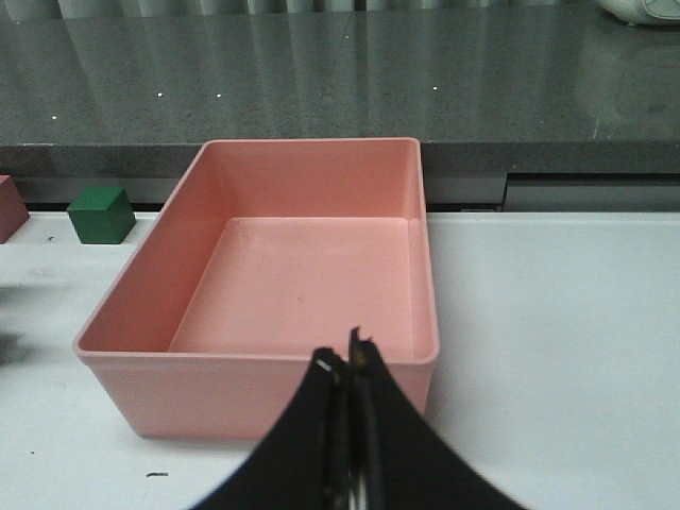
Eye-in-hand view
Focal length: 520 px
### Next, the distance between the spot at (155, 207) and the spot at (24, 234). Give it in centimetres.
15.3 centimetres

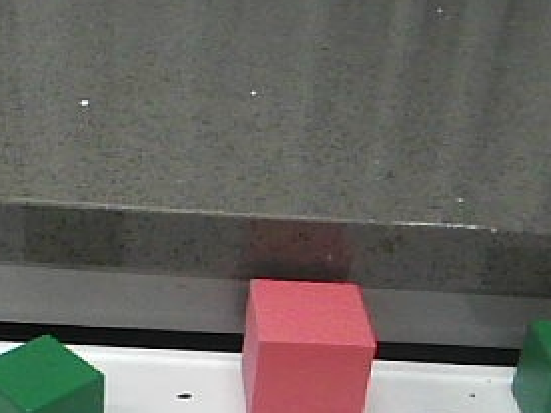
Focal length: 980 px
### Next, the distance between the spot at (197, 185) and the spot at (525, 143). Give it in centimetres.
23.7 centimetres

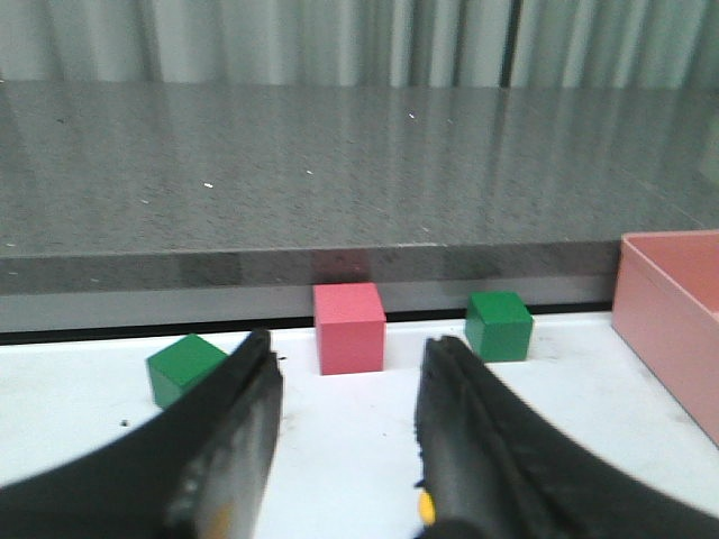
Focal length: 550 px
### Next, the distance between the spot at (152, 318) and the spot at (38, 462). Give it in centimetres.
16.0 centimetres

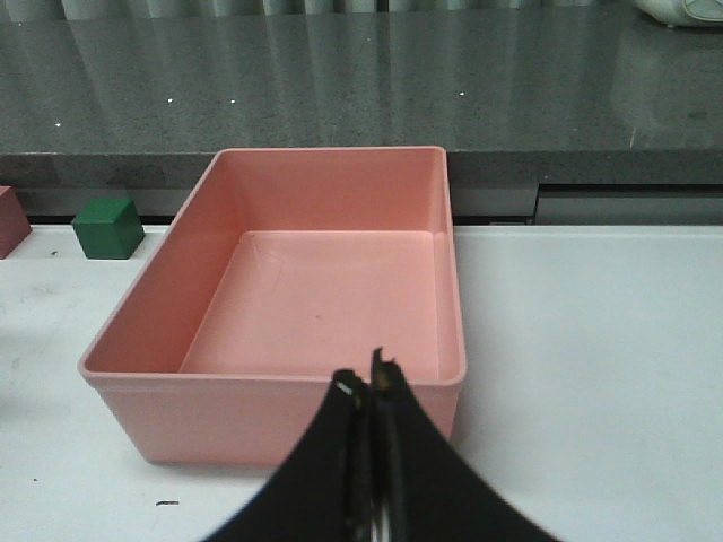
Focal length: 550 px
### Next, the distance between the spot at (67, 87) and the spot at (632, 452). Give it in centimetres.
81.6 centimetres

